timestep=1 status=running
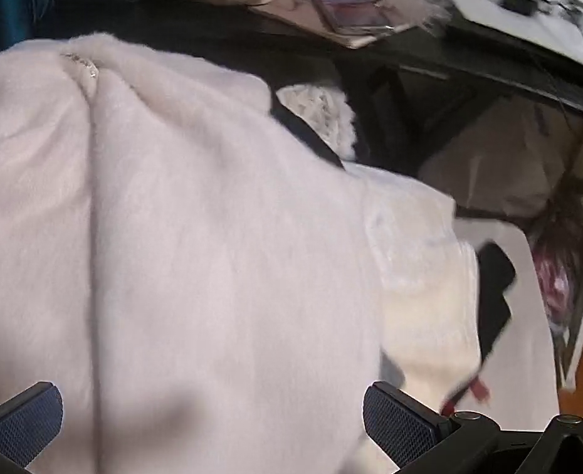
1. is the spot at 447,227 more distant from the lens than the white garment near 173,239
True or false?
true
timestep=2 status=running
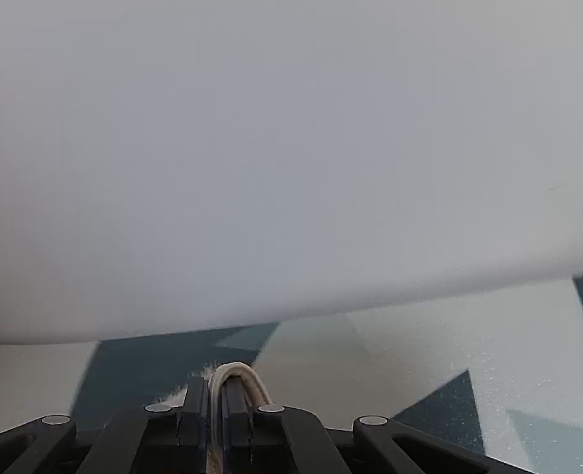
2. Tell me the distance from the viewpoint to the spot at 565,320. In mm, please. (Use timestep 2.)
170 mm
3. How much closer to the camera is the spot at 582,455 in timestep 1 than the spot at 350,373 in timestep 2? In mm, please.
109 mm
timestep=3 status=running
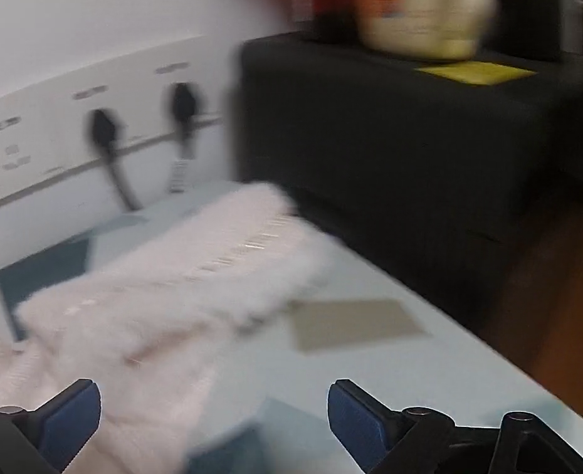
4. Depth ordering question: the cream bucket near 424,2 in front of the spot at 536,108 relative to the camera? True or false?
false
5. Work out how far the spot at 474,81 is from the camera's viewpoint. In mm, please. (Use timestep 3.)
281 mm
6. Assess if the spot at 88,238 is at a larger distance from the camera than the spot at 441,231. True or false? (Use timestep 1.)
false
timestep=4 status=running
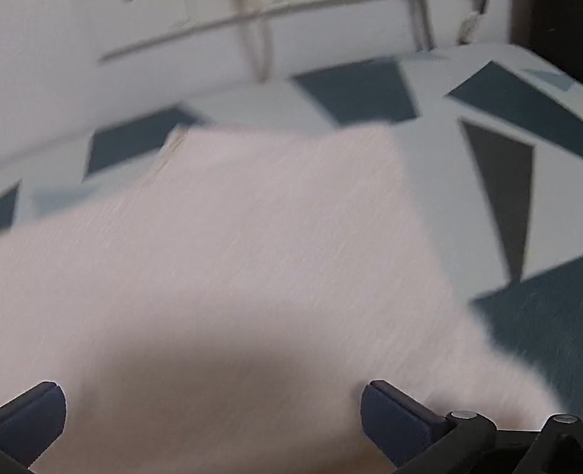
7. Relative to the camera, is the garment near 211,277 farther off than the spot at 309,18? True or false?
false
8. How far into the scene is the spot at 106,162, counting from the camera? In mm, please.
346 mm
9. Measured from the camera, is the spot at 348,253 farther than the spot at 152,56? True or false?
false
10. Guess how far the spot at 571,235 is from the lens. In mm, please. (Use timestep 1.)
1098 mm
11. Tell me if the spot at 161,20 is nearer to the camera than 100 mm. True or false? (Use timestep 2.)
false
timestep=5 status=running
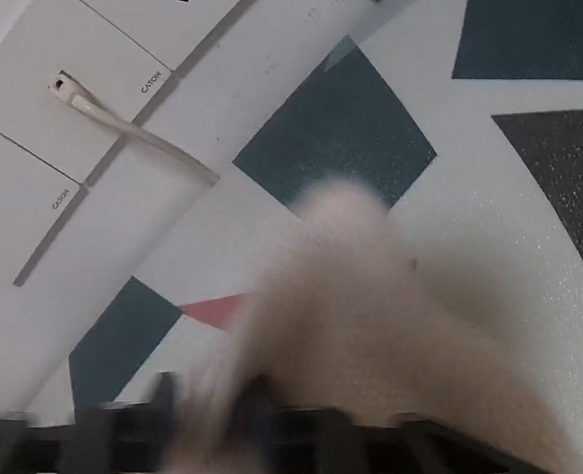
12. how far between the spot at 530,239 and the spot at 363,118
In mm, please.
112 mm
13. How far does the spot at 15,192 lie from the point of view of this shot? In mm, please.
242 mm
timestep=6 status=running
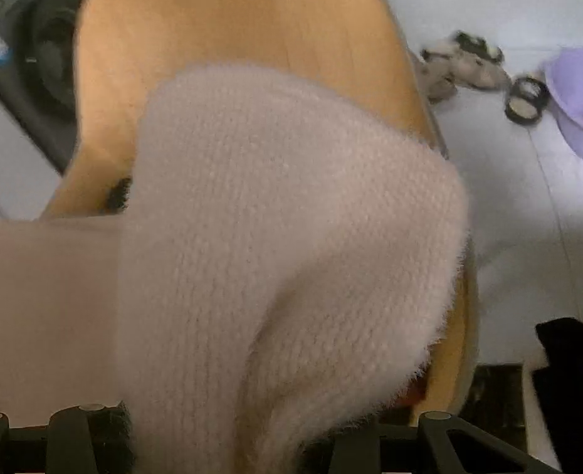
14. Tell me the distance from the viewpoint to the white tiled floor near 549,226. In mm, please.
1167 mm
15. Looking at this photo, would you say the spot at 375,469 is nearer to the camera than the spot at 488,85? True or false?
true
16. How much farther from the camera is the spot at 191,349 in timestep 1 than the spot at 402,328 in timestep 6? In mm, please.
161 mm
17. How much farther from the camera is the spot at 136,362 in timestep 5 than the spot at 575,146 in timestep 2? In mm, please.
71 mm
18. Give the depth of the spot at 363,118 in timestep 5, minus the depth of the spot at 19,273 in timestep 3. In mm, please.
-141 mm
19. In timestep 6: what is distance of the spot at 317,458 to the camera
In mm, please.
84 mm
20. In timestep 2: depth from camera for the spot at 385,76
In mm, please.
178 mm
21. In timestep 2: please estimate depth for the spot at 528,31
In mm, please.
159 mm
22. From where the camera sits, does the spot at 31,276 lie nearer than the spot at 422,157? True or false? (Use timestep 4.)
true
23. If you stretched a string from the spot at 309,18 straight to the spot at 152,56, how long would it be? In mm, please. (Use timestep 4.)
142 mm
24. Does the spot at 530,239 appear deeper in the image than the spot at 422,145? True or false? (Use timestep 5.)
false
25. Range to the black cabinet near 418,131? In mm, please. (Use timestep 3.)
302 mm
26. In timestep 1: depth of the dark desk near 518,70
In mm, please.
583 mm
